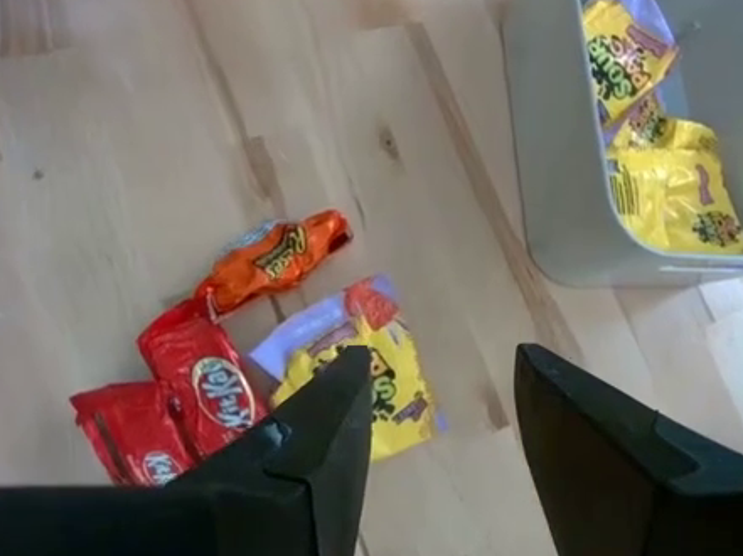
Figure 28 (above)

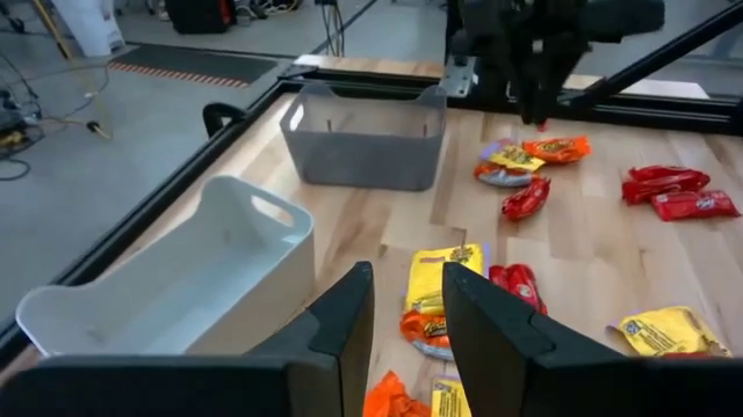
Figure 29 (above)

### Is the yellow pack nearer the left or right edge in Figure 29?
right

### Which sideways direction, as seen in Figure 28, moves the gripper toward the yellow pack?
right

